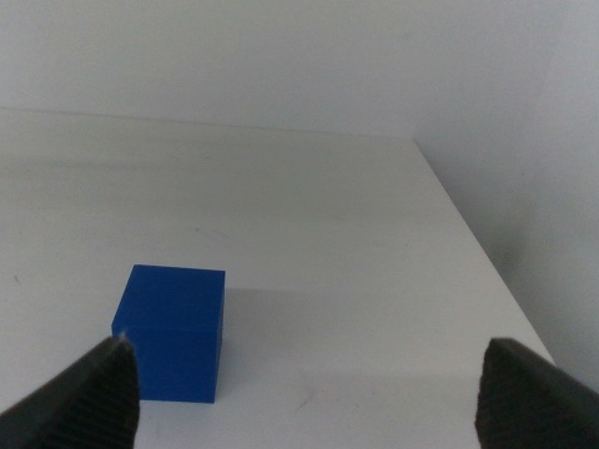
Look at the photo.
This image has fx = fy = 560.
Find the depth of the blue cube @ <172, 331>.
26.7 centimetres.
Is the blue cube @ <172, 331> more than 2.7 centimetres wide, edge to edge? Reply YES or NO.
YES.
